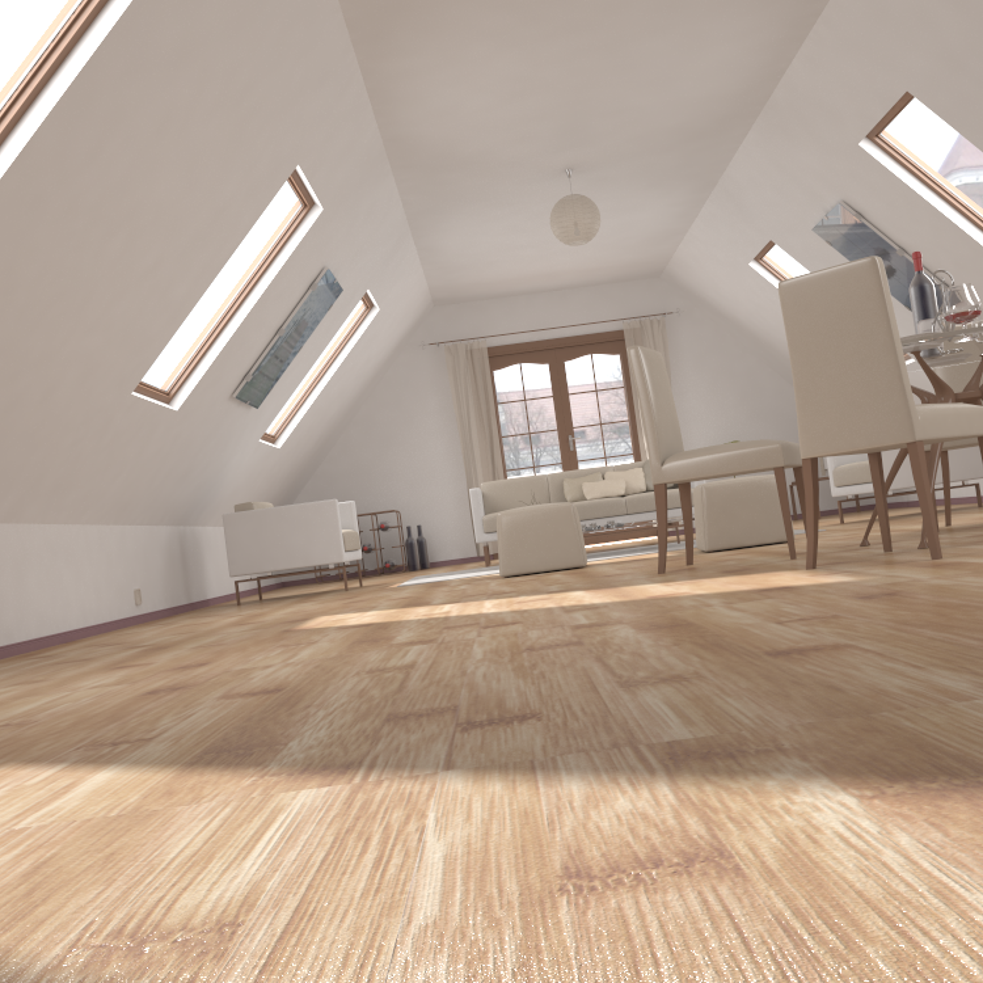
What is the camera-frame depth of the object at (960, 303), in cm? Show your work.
Opposite edges: (963, 283), (962, 326)
Actual size across the view ≈ 16.1 cm
Size in the image = √((963 - 962)² + (326 - 283)²) = 43 px
Focal length ≈ 1160 px
Depth = focal length × actual size / size in the image = 1160 × 16.1 / 43 = 434.3 cm
